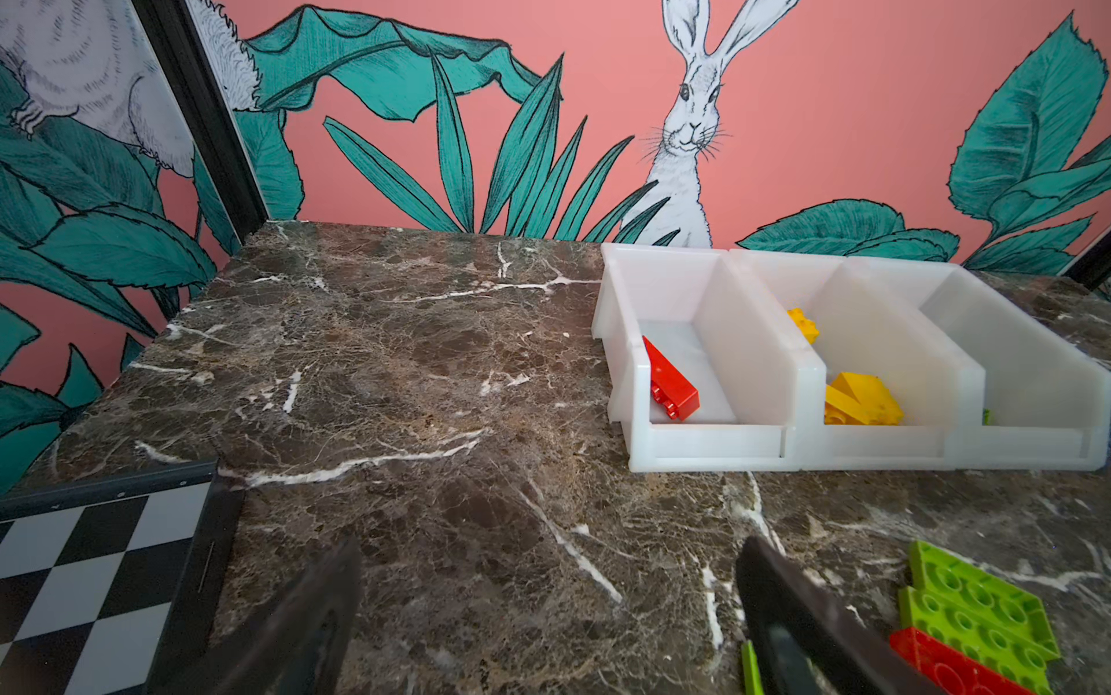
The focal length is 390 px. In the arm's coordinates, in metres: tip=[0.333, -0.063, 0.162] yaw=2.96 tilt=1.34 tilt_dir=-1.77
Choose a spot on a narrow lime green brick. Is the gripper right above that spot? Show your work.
Narrow lime green brick: at (1004, 606)
Spot straight below the gripper: below the image
Error right in the image: about 0.289 m
Error up in the image: about 0.039 m
Image right, in the arm's axes = (cos(yaw), sin(yaw)) = (cos(2.96), sin(2.96)) = (-0.984, 0.181)
Image up, in the arm's axes = (-sin(yaw), cos(yaw)) = (-0.181, -0.984)
Move = error right * image right + error up * image up = 0.289 * (-0.984, 0.181) + 0.039 * (-0.181, -0.984) = (-0.291, 0.014) m
Goal = tip + move = (0.333, -0.063) + (-0.291, 0.014) = (0.042, -0.049) m
Distance to move = sqrt((-0.291)^2 + 0.014^2) = 0.291 m
Lined up (within 0.02 m)? 0.291 >= 0.02, so no
